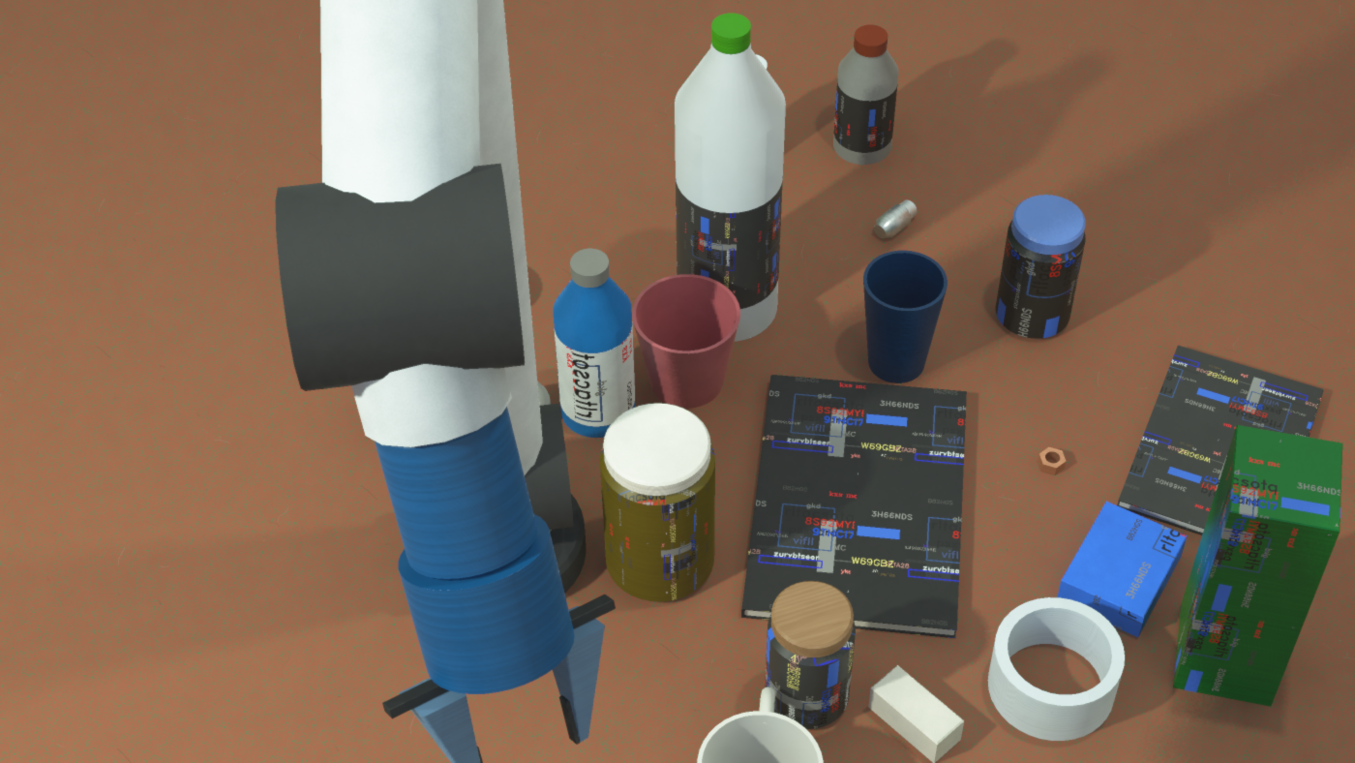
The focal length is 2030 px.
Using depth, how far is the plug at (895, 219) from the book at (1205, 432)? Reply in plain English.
Approximately 1 ft.
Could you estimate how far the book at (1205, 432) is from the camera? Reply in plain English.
The book at (1205, 432) sits about 5 ft away.
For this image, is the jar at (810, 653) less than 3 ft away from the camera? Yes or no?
No.
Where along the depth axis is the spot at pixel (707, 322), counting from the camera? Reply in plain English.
About 6 ft from the camera.
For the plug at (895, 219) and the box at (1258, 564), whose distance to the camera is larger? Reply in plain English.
The plug, by depth.
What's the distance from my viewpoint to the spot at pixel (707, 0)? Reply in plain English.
Looks like 7 ft.
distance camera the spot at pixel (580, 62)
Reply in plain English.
Its depth is about 7 ft.
